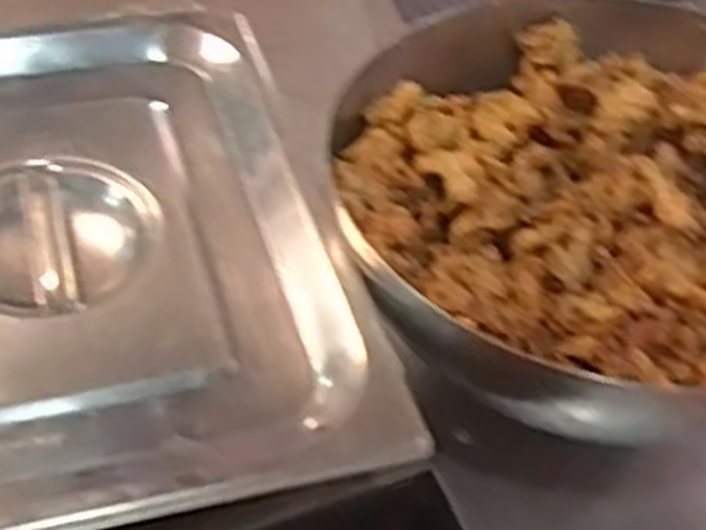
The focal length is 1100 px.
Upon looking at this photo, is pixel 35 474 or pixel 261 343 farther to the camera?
pixel 261 343

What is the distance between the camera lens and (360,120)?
59.4 cm

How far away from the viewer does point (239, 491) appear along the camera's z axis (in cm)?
42.5

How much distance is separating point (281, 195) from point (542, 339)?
0.145 m

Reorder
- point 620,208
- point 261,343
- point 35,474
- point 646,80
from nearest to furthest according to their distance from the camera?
point 35,474, point 261,343, point 620,208, point 646,80

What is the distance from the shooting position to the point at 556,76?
60.9cm

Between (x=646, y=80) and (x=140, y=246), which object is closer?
(x=140, y=246)

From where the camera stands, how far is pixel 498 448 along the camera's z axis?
57.6cm

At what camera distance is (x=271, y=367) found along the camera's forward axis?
1.558 ft

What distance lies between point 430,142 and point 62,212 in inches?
7.50

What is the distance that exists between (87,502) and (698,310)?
29.0cm

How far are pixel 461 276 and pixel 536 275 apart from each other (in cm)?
4.9

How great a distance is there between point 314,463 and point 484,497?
6.08 inches

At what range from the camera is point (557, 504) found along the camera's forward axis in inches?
21.98

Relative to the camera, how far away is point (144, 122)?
0.587 m

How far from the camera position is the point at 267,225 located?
538 millimetres

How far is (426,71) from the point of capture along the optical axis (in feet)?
2.019

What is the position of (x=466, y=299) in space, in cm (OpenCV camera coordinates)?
(5.2, 1.6, 51.5)

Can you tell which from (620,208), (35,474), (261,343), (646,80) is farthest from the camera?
(646,80)

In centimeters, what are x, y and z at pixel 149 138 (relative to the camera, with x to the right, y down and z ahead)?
(-10.7, -6.7, 57.8)

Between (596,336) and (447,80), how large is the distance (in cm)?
18.6

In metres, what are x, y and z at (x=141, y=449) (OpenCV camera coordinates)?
(-0.084, 0.073, 0.439)

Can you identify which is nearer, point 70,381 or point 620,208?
point 70,381
